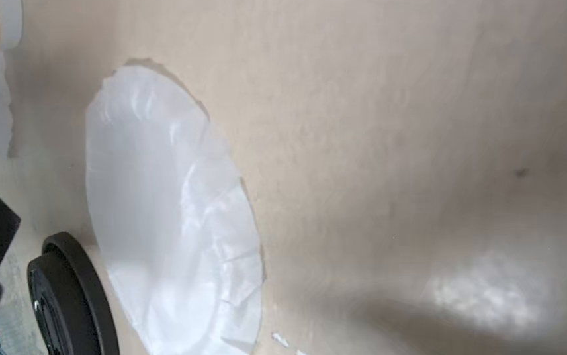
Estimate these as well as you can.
Camera-to-pixel (503, 214) range? Give it in cm. 7.6
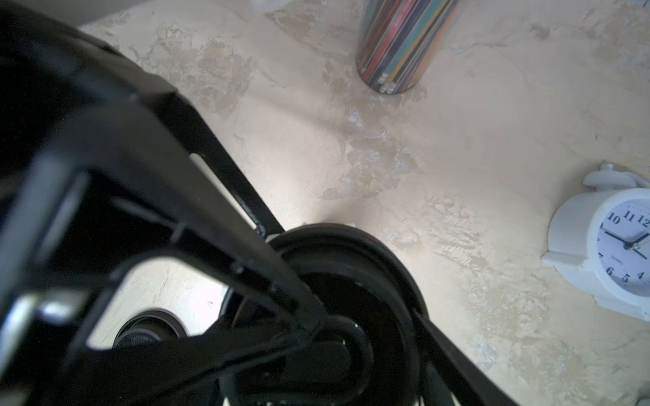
Camera-to-pixel (200, 382) range? Give it in cm. 6.5
